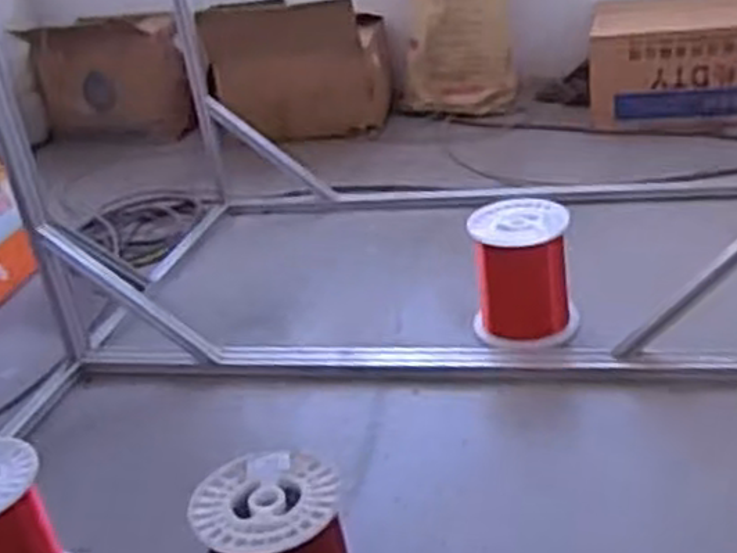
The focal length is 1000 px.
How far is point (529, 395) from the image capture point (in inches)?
69.08

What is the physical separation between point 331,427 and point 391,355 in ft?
1.066

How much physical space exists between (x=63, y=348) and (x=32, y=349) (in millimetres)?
60

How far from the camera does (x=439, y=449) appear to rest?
5.480ft

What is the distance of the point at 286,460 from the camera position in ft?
4.388

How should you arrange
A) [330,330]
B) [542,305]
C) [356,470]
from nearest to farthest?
[356,470], [542,305], [330,330]

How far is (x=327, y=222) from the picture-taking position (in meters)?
2.581

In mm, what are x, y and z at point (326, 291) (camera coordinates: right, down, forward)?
(-95, 35, 2265)

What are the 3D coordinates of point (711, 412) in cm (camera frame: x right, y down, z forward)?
(58.3, 23.1, 166.8)

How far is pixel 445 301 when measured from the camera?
2212 mm

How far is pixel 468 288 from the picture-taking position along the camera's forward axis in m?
2.246

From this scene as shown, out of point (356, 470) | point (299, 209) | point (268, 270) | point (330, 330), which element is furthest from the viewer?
point (299, 209)

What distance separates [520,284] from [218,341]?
2.083 ft

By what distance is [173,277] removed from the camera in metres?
2.331

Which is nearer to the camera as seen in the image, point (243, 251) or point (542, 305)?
point (542, 305)

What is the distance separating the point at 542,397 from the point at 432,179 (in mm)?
1125

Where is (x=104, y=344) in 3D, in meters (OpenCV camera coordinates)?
(-0.555, 0.144, 2.121)

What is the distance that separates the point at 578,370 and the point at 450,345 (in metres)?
0.339

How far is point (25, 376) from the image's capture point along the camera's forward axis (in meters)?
2.073

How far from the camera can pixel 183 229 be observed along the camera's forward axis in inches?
104.18

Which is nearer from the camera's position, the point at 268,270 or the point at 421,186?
the point at 268,270

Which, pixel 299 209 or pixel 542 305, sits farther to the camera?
pixel 299 209

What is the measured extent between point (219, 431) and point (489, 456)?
488 millimetres
